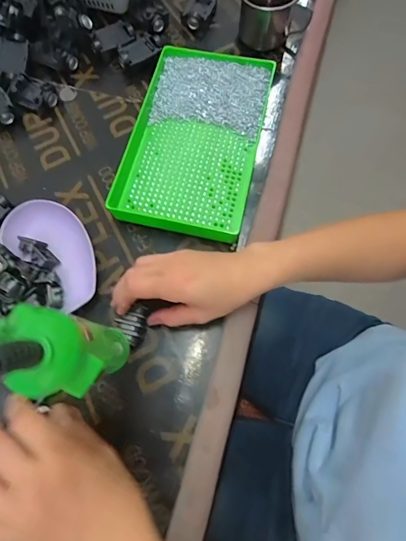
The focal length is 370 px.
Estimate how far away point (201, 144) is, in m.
0.428
